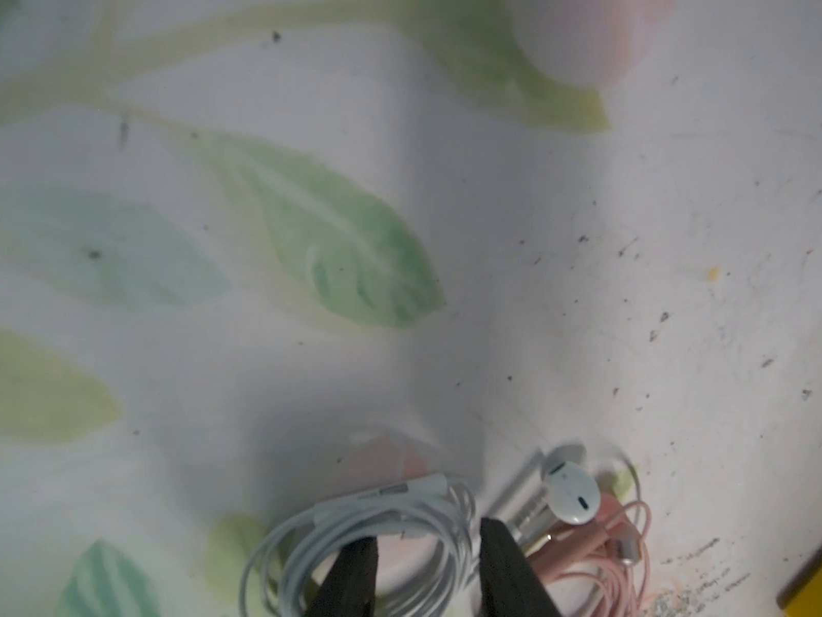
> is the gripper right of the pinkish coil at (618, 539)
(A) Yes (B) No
B
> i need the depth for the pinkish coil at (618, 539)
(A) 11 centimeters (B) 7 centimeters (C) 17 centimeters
A
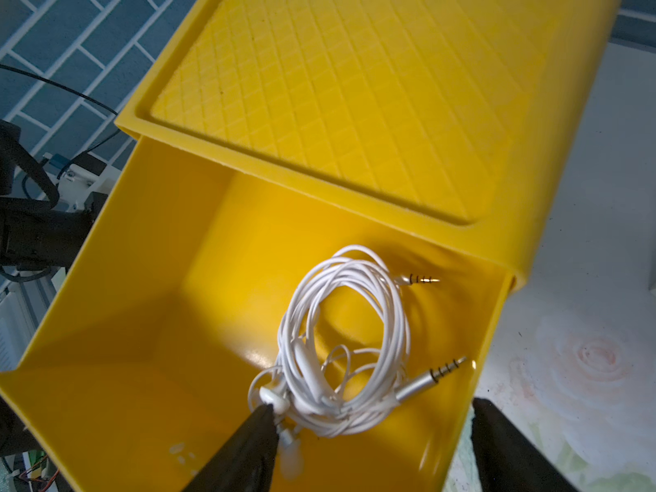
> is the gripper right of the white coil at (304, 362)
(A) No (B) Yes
B
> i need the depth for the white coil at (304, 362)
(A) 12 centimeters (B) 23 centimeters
A
